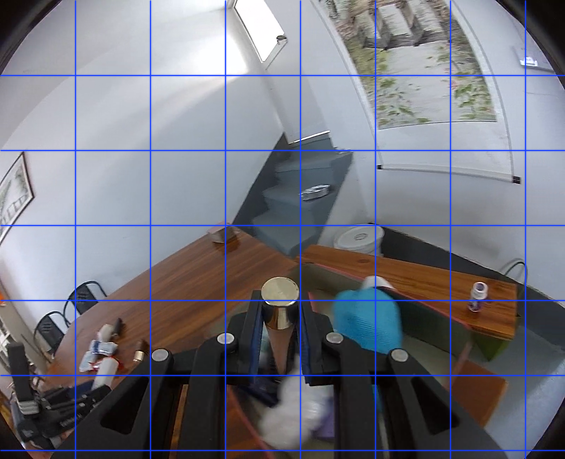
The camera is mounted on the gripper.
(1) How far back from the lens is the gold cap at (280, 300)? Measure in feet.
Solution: 0.3 ft
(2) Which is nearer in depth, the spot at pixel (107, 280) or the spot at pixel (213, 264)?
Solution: the spot at pixel (213, 264)
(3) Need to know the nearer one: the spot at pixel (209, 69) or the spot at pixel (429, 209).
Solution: the spot at pixel (429, 209)
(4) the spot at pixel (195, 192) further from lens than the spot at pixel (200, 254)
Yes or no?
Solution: yes
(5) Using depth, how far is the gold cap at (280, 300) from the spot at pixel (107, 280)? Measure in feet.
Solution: 7.6 ft
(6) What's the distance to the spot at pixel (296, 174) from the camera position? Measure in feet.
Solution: 5.7 ft
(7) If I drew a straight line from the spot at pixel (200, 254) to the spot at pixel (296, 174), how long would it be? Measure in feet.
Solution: 4.2 ft
